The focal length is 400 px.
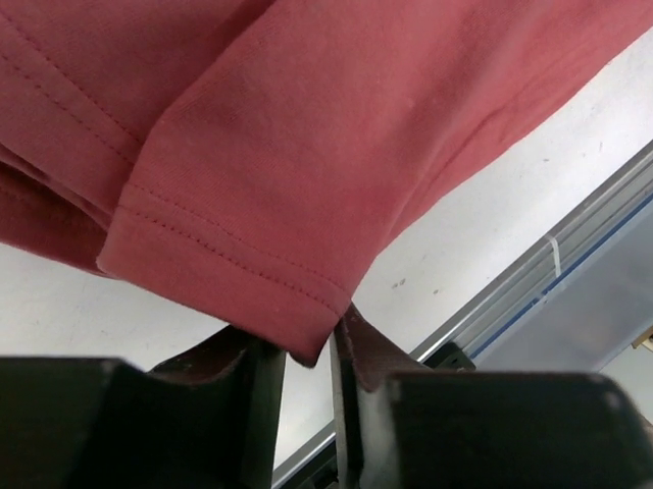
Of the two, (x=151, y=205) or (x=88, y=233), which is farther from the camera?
(x=88, y=233)

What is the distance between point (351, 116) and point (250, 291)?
0.186 feet

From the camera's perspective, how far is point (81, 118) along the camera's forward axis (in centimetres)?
9.3

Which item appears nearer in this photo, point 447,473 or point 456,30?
point 447,473

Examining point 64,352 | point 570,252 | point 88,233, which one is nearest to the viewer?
point 88,233

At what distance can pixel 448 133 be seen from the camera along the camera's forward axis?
145 millimetres

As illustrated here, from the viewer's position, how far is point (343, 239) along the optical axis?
0.379 ft

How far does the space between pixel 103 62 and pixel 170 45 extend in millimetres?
16

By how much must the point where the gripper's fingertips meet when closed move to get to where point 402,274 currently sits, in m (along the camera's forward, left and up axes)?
(0.087, -0.052, 0.001)

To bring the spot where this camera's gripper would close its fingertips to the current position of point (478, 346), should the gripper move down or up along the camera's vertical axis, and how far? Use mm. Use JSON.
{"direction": "down", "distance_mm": 70}

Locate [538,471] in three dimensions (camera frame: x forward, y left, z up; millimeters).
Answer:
(29, -16, -16)

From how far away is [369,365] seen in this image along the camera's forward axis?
79 millimetres

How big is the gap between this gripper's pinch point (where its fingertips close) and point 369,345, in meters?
0.058

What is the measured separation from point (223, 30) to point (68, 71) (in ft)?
0.123

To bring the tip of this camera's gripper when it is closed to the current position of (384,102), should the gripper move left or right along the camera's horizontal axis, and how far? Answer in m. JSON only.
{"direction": "right", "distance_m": 0.024}

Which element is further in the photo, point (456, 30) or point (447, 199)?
point (447, 199)

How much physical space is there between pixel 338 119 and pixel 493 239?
0.615 feet

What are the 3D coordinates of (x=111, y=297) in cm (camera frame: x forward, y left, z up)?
(15.2, 8.2, -1.9)

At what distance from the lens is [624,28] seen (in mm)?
179

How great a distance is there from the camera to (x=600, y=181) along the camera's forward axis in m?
0.287

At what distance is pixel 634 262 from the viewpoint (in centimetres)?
42.6

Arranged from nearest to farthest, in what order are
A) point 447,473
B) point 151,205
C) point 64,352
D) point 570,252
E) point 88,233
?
point 447,473
point 151,205
point 88,233
point 64,352
point 570,252

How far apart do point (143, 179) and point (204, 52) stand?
3.7 cm

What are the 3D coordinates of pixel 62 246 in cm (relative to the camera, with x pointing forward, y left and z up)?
(11.2, 7.4, 0.0)

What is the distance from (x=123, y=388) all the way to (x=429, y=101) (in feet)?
0.409

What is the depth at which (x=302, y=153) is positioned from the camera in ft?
0.354

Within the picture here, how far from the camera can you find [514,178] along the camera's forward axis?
0.764ft
